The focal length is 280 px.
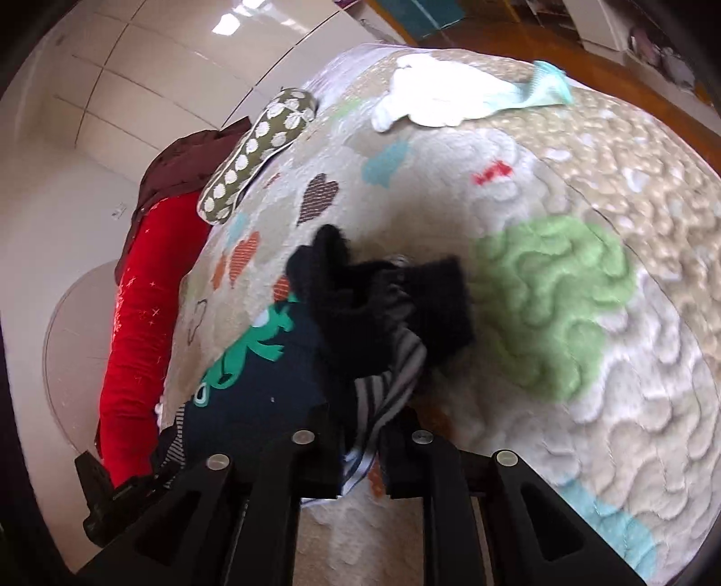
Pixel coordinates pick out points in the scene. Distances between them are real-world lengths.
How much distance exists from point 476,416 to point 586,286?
0.08 meters

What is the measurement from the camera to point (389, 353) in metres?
0.10

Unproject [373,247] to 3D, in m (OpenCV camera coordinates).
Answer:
(0.013, -0.046, 0.197)

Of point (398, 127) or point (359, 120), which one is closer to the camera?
point (398, 127)

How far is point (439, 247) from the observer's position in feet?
0.52

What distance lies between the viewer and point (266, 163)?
58.0 cm

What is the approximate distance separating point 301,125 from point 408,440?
2.001ft

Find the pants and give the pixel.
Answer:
[279, 378]

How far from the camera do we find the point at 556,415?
0.279 feet

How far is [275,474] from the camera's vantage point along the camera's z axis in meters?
0.06

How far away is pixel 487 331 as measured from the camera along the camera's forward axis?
0.399 feet

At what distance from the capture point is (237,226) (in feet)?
1.64

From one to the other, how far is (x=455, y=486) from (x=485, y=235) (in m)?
0.13

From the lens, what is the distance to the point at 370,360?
10.3 centimetres

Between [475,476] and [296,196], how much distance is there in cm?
36.5

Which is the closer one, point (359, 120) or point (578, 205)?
point (578, 205)

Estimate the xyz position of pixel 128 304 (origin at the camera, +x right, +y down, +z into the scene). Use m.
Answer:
(-0.612, -0.017, 0.560)
